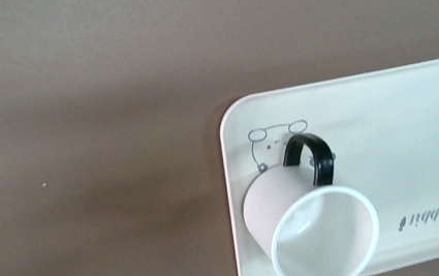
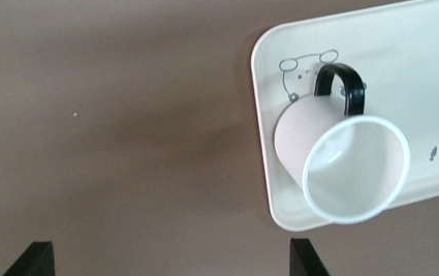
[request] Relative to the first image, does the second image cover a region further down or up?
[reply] down
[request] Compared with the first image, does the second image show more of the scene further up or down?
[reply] down
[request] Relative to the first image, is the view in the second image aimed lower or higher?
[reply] lower
